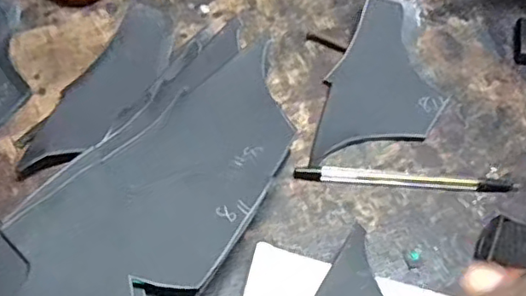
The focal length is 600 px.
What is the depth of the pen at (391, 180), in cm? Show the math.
Edge pixels: (293, 173), (516, 187)
Physical size across the view ≈ 14.3 cm
Size in the image = √((516 − 293)² + (187 − 173)²) = 223 px
Distance = focal length × physical size / size in the image = 600 × 14.3 / 223 = 38.5 cm
